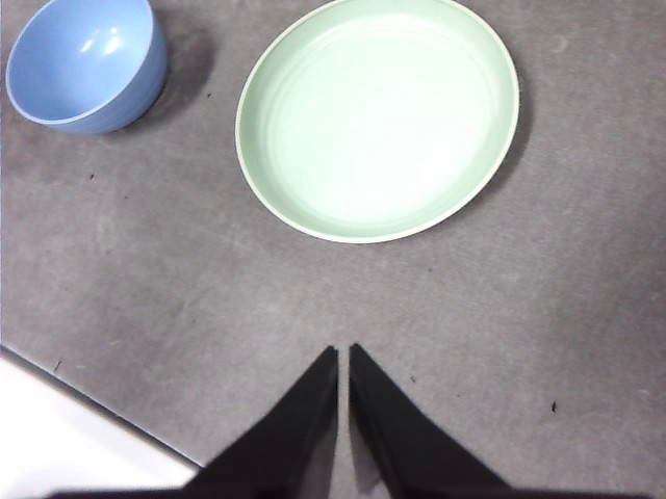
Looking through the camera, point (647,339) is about 0.274 m away.
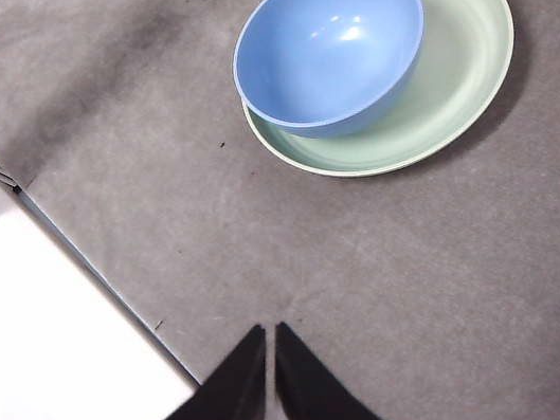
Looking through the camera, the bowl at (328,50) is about 0.397 m away.
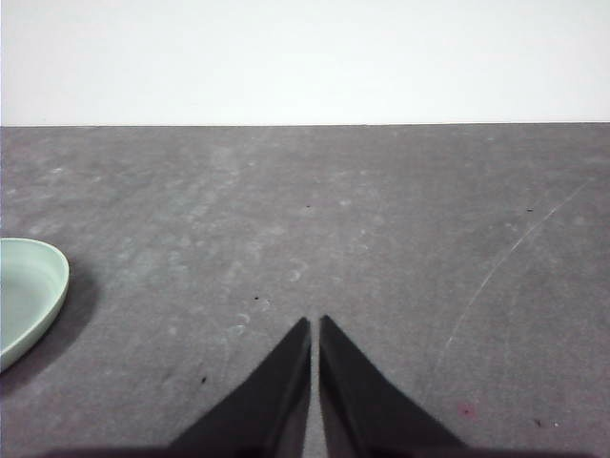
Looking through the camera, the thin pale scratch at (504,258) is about 0.376 m away.
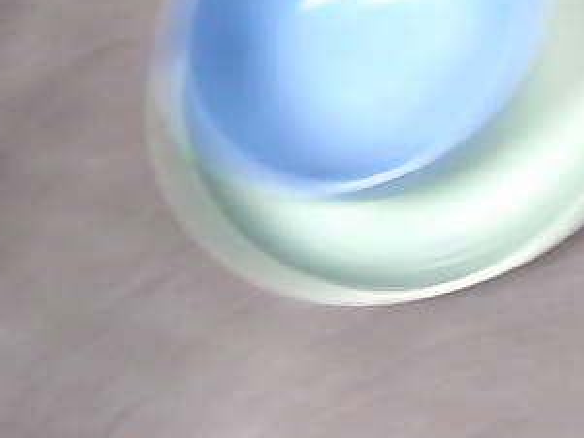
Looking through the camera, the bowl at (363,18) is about 0.387 m away.
